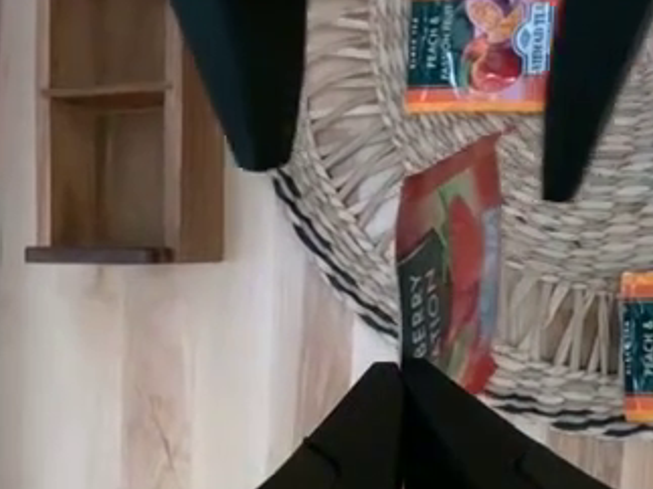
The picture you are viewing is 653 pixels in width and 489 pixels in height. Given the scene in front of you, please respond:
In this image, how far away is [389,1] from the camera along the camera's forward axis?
0.32 metres

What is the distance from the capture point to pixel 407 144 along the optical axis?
316 mm

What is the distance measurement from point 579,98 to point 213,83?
0.05m

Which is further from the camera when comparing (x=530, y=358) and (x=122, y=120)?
(x=122, y=120)

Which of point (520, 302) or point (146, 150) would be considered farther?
point (146, 150)

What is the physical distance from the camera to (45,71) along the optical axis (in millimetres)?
322

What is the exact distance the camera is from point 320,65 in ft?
1.08

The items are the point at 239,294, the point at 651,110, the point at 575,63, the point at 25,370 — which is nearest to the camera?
the point at 575,63

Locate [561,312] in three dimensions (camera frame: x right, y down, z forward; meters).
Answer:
(0.107, 0.031, 0.296)

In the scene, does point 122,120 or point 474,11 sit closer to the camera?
point 474,11

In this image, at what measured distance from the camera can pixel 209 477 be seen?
34.6cm

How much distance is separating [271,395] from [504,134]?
0.17 metres

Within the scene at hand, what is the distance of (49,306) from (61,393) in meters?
0.05

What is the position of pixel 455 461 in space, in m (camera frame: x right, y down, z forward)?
(0.014, 0.024, 0.070)

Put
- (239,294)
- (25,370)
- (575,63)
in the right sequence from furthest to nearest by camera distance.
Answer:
(25,370) → (239,294) → (575,63)

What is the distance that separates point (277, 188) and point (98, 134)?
0.337ft

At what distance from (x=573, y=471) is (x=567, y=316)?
0.801 ft

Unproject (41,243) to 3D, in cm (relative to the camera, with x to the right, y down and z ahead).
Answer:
(-13.8, 0.0, 32.0)

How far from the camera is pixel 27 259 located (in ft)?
1.01

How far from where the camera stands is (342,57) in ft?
1.07

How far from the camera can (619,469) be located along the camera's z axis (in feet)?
0.95

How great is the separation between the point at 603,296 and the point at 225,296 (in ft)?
0.61

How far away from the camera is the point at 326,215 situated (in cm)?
32.6
